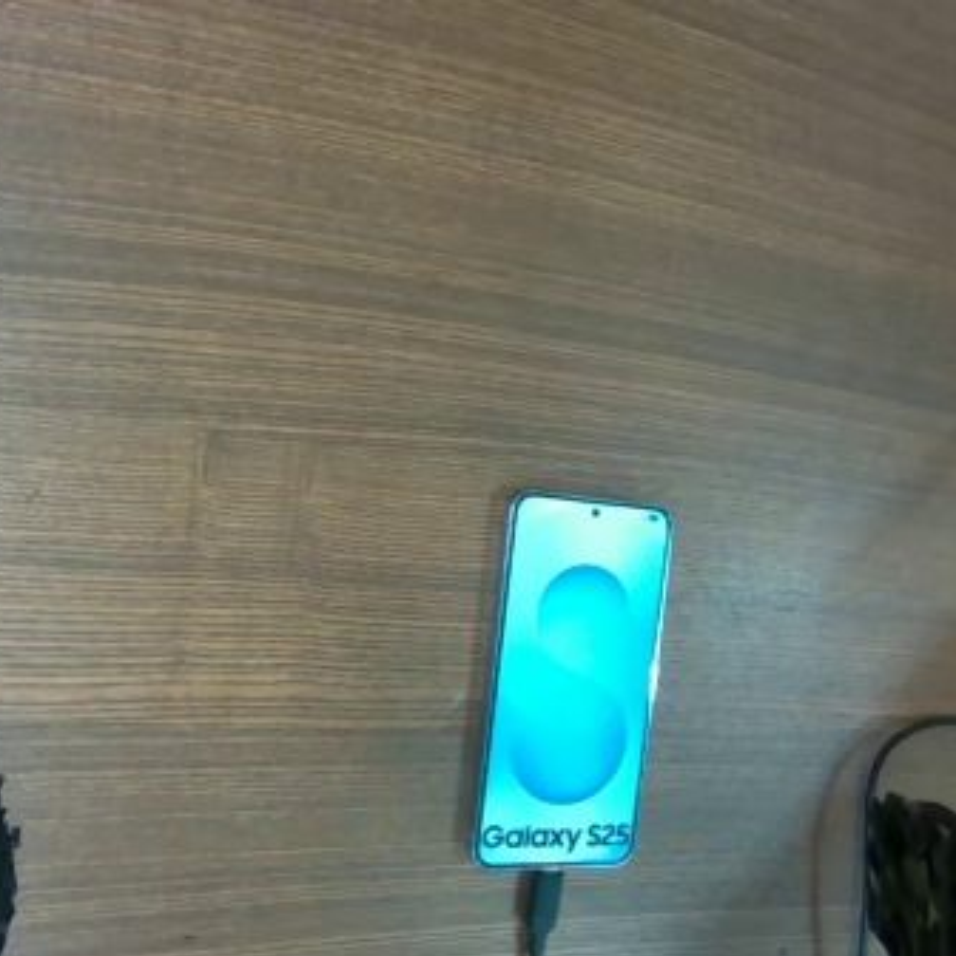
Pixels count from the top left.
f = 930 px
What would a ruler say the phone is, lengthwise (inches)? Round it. 6 inches
